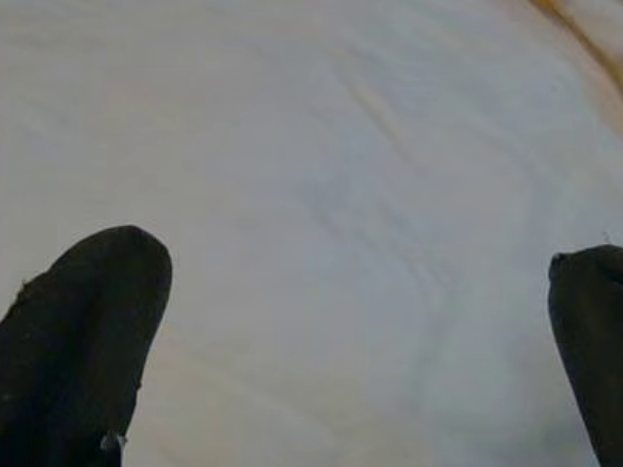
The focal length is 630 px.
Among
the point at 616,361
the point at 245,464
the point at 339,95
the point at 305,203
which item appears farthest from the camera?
the point at 339,95

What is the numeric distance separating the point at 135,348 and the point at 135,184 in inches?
14.59

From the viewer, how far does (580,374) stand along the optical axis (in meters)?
0.094

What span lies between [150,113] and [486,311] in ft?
0.995

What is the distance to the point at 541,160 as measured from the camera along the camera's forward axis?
0.407 m

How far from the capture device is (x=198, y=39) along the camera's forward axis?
0.567m

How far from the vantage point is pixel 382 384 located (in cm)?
32.3

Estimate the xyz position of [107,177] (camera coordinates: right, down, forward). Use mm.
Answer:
(-146, -40, 451)

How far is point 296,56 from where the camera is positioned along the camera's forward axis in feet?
1.730

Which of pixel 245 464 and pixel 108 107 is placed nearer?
pixel 245 464

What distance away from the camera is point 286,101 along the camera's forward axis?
485 mm

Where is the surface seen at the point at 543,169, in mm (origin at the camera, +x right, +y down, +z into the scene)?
(148, -41, 402)

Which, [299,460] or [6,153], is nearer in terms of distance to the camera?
[299,460]

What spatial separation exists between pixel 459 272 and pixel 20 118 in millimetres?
379

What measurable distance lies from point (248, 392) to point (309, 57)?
30.2cm

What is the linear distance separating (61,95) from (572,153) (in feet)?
1.335

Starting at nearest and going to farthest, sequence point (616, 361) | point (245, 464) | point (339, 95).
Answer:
1. point (616, 361)
2. point (245, 464)
3. point (339, 95)

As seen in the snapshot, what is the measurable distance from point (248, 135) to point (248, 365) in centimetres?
19.1

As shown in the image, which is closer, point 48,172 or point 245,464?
point 245,464

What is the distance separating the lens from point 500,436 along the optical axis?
31.2cm

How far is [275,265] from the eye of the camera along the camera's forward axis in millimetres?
376

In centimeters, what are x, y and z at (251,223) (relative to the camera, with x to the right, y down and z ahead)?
(-3.8, -0.6, 40.1)

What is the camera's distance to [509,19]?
0.522 metres
